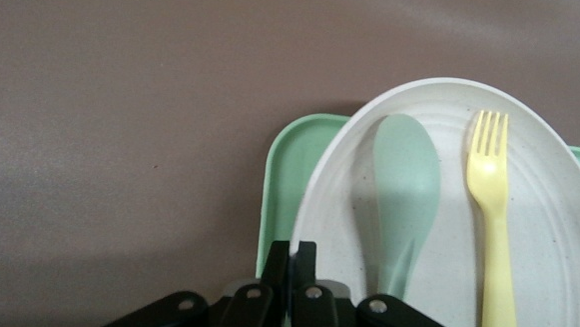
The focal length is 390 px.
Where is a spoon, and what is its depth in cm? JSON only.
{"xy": [406, 158], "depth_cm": 17.9}
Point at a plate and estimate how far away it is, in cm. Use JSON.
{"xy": [572, 306], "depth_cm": 18.9}
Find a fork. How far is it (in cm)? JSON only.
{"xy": [486, 178], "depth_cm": 19.4}
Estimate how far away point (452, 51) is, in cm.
27.4
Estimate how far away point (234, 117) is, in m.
0.231
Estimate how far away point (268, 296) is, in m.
0.117
